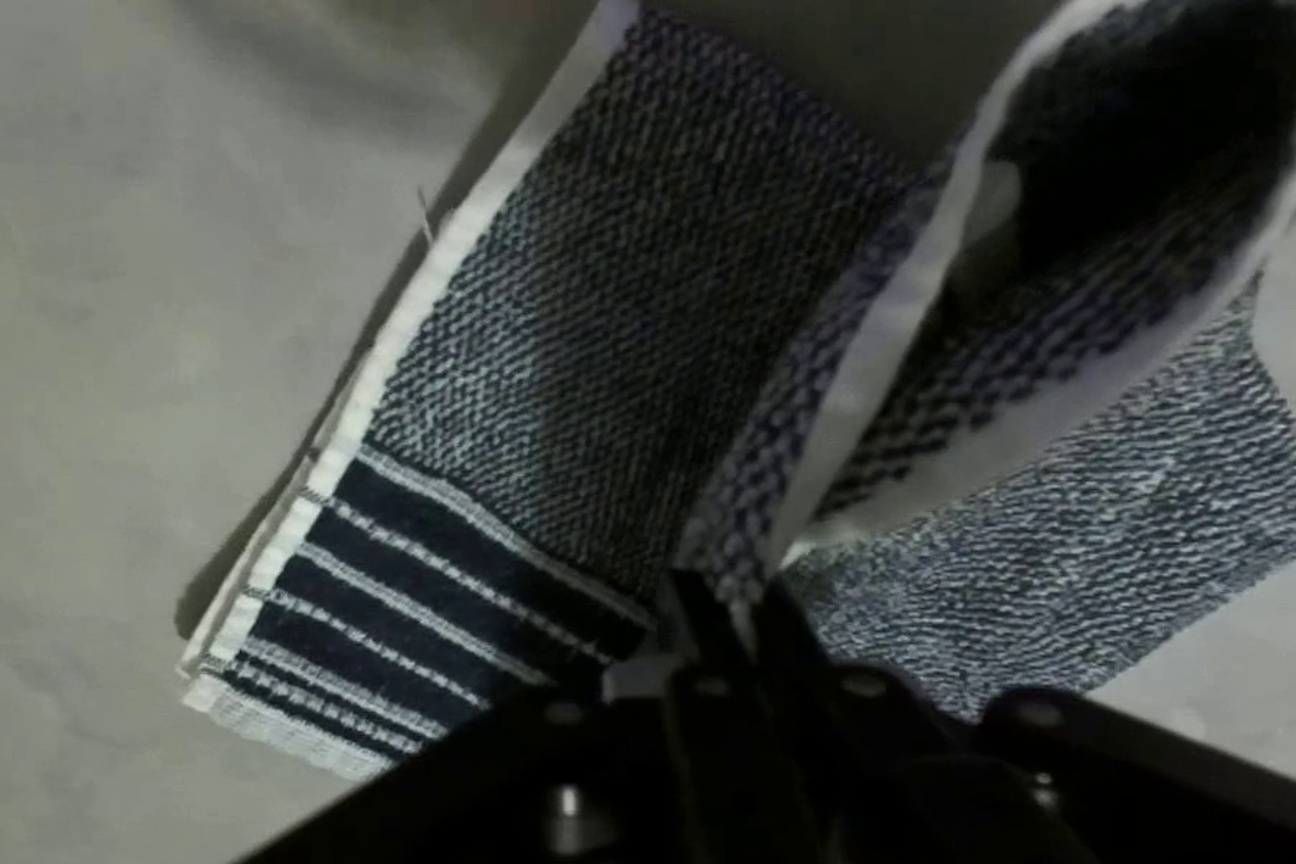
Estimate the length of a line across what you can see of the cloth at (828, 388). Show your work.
Actual size ≈ 23.7 cm
Edge pixels: (341, 388), (1275, 388)
Size in the image = 1275 − 341 = 934 px
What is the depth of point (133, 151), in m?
0.259
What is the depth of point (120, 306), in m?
0.284
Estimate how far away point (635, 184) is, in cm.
24.1
